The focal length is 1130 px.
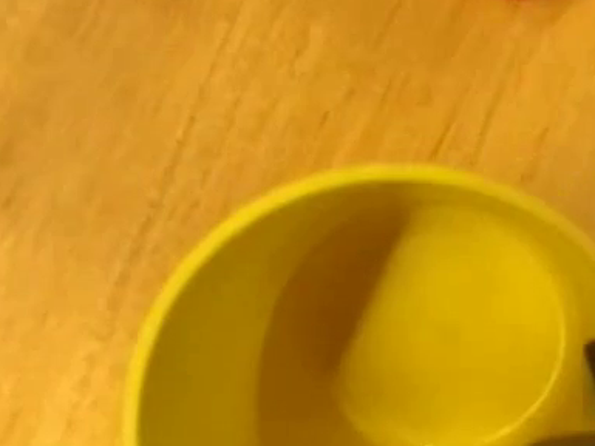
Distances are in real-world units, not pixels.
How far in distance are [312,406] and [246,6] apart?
0.164 m

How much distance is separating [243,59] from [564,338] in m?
0.167

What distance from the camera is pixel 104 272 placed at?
1.146 feet

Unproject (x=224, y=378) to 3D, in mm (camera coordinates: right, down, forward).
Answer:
(-12, 27, 195)

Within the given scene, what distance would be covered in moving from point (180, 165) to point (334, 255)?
144 millimetres

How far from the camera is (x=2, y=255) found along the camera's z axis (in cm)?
34.9

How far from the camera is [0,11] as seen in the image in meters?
0.347

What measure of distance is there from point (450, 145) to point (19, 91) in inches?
5.05

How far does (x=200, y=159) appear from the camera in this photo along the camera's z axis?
0.348 m

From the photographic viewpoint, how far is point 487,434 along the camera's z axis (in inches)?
8.66

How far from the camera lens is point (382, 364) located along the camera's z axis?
0.220m

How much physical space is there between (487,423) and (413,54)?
0.157 m

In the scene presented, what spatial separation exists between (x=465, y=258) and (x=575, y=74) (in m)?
0.154

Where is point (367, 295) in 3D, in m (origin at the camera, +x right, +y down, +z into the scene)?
(0.014, 0.014, 0.217)

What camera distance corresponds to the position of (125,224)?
1.145 ft

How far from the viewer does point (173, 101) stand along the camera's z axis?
13.69 inches

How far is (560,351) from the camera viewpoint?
21.3 centimetres

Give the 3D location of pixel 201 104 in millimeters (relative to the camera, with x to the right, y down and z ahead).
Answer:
(-28, -35, 348)
